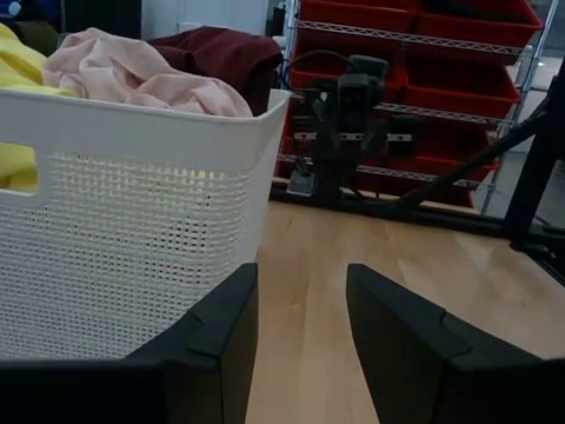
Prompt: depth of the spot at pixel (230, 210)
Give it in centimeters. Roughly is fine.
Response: ~19 centimeters.

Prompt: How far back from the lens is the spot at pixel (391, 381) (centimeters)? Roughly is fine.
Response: ~8 centimeters.

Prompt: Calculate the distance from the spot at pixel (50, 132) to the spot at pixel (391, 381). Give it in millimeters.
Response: ~172 millimeters.

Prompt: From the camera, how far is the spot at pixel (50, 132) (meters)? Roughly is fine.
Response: ~0.17 meters.

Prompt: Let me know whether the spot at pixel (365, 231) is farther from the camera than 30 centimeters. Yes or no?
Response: Yes.

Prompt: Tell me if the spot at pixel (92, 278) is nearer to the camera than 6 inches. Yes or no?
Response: No.

